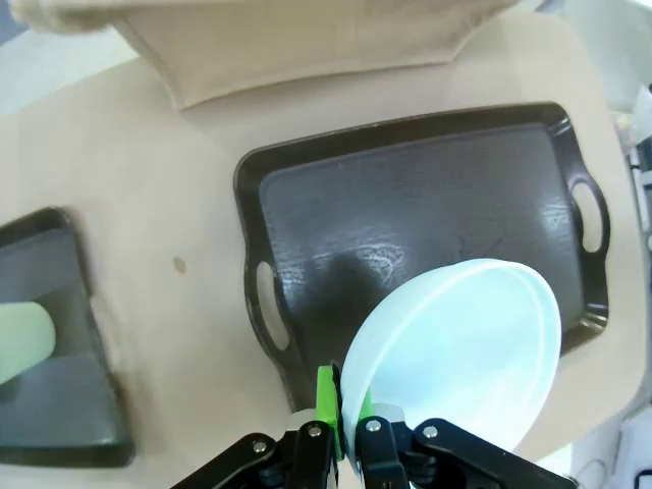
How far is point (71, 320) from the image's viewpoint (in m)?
0.31

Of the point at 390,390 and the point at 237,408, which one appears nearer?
the point at 390,390

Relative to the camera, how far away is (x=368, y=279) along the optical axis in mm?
347

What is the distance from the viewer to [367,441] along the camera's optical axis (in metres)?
0.09

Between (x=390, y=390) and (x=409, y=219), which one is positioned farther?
(x=409, y=219)

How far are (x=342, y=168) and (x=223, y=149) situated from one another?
0.385 ft

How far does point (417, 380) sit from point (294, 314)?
0.20 m

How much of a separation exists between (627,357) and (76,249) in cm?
72.3

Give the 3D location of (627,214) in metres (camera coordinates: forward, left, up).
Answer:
(0.413, -0.458, 0.056)

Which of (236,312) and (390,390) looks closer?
(390,390)

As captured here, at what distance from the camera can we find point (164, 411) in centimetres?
32.9

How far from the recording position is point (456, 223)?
1.174 feet

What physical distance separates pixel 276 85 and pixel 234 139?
0.07m

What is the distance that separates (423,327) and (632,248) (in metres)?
0.50

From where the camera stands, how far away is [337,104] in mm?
360

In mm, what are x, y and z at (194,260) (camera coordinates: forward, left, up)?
(335, 118, -7)

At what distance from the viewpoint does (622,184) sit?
41.4 cm

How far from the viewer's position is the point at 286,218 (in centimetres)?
34.6

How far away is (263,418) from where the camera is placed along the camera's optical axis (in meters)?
0.35

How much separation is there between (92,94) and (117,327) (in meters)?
0.24

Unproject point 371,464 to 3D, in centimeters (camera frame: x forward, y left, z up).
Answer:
(8.0, -1.3, -5.2)
